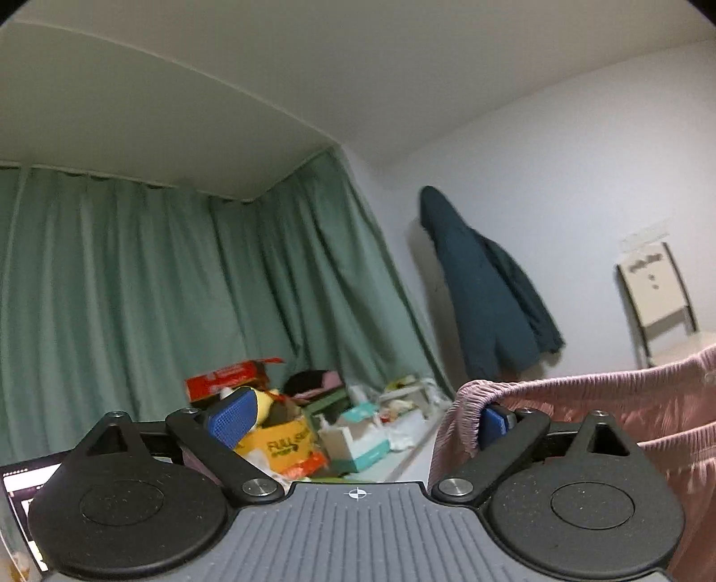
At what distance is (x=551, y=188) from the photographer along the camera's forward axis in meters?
1.54

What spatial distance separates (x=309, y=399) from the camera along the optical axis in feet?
4.49

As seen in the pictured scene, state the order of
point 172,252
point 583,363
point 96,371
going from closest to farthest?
point 96,371, point 172,252, point 583,363

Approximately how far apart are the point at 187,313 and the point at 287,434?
667mm

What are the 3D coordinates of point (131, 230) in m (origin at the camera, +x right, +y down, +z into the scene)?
(-0.962, -0.342, 1.140)

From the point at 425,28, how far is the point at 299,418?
1.55 metres

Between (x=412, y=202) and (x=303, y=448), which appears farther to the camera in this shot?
(x=412, y=202)

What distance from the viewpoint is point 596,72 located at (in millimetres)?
1280

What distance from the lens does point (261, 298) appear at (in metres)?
1.70

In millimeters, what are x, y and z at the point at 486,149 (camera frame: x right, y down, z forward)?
(711, -937, 1691)

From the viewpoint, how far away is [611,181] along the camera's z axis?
1.37m

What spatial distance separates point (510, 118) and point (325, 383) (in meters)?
1.80

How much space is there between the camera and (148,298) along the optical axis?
114.6 cm

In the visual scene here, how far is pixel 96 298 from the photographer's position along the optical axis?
37.59 inches

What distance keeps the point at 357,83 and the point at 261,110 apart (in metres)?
0.41

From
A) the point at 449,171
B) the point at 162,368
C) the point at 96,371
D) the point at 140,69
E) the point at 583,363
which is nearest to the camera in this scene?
the point at 140,69

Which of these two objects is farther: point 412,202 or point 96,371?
point 412,202

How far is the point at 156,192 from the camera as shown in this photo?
1276 mm

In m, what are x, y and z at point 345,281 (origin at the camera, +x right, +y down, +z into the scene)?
(-0.079, -0.143, 1.561)

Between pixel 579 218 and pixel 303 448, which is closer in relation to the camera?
pixel 303 448

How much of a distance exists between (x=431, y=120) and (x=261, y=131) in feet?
3.06

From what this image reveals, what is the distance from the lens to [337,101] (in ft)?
4.13

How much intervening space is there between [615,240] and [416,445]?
146.5cm
